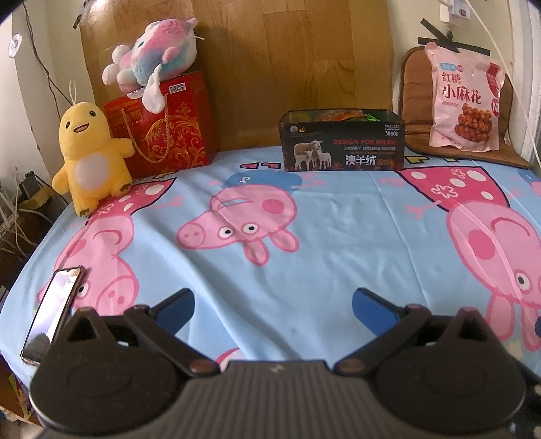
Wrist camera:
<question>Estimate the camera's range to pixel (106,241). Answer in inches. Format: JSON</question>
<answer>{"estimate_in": 12.5}</answer>
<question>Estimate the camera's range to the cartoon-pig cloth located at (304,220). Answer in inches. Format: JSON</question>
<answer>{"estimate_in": 11.7}</answer>
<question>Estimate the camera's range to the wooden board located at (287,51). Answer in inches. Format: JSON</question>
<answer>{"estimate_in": 16.5}</answer>
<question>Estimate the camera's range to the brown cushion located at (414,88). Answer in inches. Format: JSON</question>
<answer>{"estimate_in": 17.0}</answer>
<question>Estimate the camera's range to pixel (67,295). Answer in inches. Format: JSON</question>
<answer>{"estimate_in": 9.1}</answer>
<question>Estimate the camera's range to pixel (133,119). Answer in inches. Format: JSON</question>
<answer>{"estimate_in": 16.2}</answer>
